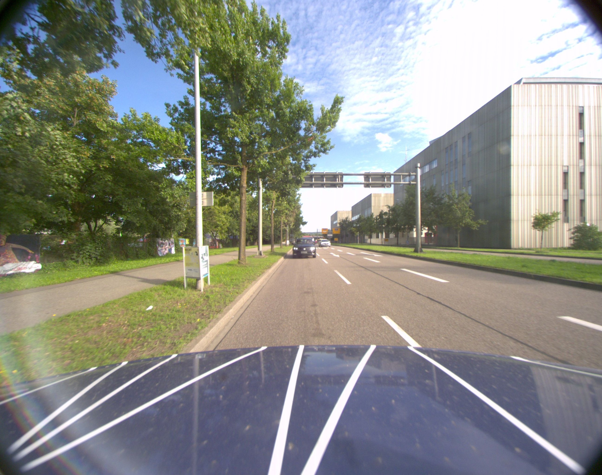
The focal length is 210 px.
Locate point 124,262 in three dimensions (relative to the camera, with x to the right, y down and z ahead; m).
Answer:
(-12.27, 1.58, 14.60)

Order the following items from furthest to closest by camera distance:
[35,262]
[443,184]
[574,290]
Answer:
[443,184], [35,262], [574,290]

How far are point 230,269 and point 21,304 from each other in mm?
5964

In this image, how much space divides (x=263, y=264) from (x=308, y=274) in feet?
10.7

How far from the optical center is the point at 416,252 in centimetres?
1644

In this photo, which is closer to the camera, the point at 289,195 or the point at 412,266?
the point at 412,266

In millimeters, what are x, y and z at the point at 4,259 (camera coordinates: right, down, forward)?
(-11359, 756, 8082)

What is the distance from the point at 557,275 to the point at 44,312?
14.2 m

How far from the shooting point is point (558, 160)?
30.2 metres

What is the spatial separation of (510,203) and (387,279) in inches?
1393

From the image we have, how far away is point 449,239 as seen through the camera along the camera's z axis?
42716 mm

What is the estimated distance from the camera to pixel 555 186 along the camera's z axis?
3021 cm

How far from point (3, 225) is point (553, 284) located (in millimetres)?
16592

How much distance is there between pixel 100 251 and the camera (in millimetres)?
12274

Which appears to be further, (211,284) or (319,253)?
(319,253)

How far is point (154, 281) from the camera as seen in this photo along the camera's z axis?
7.68 meters

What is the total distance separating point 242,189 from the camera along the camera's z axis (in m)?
10.2

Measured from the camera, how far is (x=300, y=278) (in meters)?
8.81

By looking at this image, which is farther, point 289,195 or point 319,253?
point 319,253

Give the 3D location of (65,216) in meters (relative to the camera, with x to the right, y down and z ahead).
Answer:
(-8.99, -0.90, 8.02)

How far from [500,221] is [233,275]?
40.4 meters

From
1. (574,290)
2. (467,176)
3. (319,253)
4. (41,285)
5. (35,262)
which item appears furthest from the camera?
(467,176)

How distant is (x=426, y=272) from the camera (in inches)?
367
